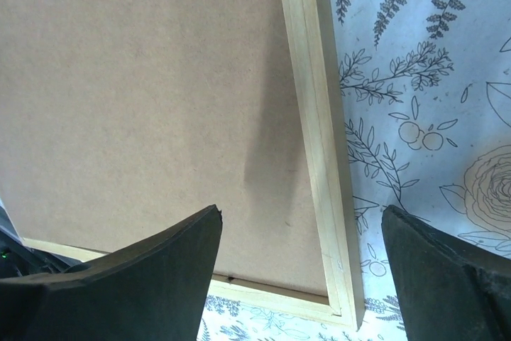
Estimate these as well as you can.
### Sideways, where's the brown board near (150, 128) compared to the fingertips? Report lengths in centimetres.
9.6 centimetres to the left

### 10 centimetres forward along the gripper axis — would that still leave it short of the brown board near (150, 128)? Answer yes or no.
no

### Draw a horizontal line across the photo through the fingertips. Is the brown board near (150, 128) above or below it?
above

